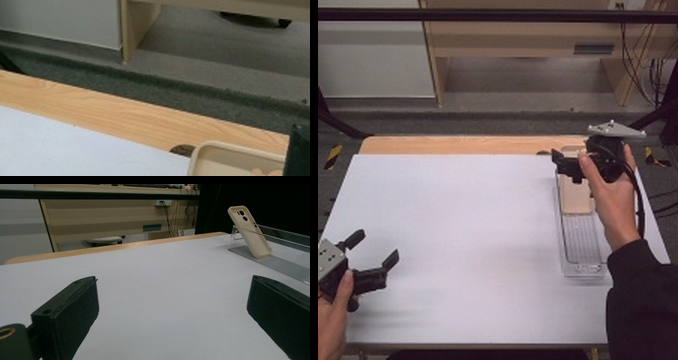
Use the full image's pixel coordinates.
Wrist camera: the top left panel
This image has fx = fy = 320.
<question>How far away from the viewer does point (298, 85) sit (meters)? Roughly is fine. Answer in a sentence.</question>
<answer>That's 1.6 meters.</answer>
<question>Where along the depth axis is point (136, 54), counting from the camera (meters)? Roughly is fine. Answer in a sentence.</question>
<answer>The depth is 1.7 meters.</answer>
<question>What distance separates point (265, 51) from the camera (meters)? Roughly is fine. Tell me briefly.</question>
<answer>Somewhere near 1.8 meters.</answer>
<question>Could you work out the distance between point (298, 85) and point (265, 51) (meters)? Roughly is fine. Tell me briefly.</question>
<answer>roughly 0.3 meters</answer>
